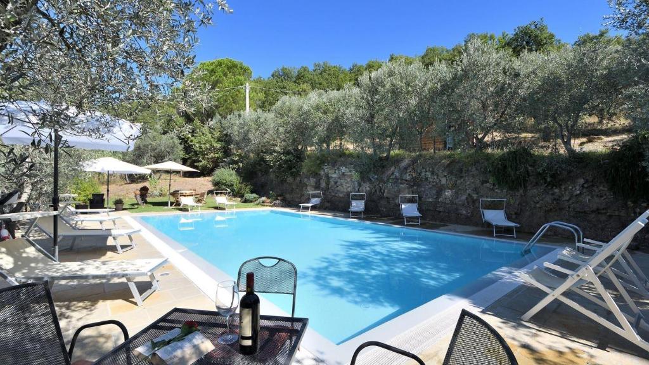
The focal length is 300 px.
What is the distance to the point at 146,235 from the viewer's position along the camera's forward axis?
7141 millimetres

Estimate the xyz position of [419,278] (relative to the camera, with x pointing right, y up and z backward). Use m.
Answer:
(1.68, -1.70, -5.38)

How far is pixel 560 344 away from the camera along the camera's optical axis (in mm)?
2662

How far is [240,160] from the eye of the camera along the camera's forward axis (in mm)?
18609

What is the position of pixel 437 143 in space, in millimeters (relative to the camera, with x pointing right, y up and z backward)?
(4729, 1629, -12695)

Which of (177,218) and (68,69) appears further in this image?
(177,218)

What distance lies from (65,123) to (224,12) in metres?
1.98

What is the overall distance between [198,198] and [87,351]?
39.7 ft

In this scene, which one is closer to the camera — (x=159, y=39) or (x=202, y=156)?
(x=159, y=39)

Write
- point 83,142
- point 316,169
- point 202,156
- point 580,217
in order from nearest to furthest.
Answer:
point 83,142, point 580,217, point 316,169, point 202,156

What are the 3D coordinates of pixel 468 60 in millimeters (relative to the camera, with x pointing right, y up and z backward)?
(4636, 3923, -9766)

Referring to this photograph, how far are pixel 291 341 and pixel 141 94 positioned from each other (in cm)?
280

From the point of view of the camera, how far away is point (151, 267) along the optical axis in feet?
11.5

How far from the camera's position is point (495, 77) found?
31.0 ft

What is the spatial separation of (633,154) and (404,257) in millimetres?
5444

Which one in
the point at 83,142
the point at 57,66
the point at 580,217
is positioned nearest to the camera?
the point at 57,66

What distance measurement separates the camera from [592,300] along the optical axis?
2.84m

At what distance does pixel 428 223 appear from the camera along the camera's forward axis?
987 cm

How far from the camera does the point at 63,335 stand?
2.70 metres

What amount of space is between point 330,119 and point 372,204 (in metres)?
4.60

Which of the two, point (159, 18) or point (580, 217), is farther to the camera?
point (580, 217)

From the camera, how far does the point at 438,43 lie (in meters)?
34.9

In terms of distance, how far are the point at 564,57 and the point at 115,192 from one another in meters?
20.4
